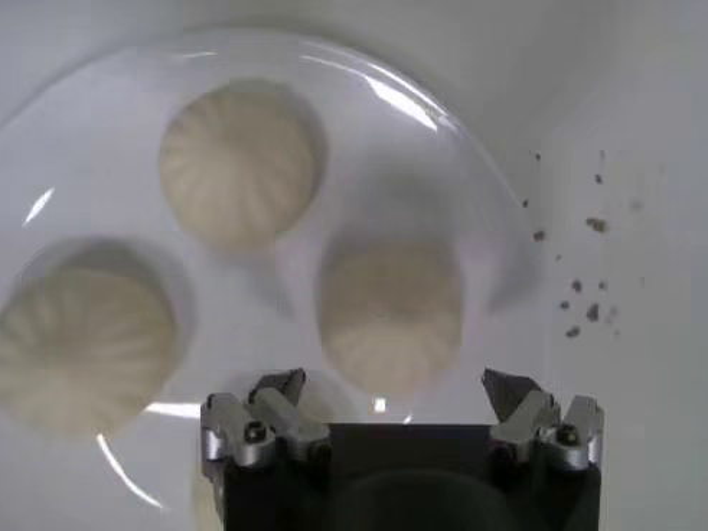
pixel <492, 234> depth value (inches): 11
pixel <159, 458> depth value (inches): 10
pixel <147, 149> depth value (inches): 10
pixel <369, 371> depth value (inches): 10
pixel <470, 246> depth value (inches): 11
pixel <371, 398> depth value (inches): 10
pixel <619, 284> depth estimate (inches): 11
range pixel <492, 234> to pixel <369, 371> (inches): 4
